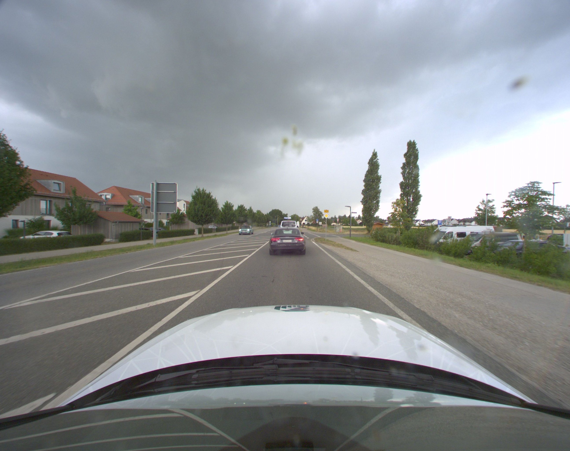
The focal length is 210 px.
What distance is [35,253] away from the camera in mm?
15345

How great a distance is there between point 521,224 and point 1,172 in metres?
25.2

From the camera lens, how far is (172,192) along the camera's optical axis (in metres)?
20.2

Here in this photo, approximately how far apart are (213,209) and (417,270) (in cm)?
2933

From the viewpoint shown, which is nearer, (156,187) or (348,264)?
(348,264)

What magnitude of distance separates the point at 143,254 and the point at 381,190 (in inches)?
1472

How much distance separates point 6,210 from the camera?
31.9ft

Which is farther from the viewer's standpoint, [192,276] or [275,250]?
[275,250]

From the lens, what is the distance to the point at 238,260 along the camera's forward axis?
923 centimetres

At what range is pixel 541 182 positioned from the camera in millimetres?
11008

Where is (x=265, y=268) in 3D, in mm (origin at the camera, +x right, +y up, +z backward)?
(-812, -1522, -7460)

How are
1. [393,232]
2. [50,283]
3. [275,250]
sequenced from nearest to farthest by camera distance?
1. [50,283]
2. [275,250]
3. [393,232]

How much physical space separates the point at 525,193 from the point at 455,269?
783cm

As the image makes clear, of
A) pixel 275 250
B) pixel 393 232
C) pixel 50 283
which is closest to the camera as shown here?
pixel 50 283

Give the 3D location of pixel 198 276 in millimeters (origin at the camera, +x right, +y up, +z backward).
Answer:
(-2780, -1563, -6530)

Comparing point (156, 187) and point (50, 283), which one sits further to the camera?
point (156, 187)

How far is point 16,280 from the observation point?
20.4 ft

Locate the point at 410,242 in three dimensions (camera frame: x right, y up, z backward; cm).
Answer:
(1071, -159, -1872)

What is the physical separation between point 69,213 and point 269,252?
25.2 m

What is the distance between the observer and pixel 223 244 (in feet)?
56.5

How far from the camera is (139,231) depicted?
27118 millimetres

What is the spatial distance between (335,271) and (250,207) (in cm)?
6387

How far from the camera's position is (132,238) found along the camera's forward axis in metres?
26.1
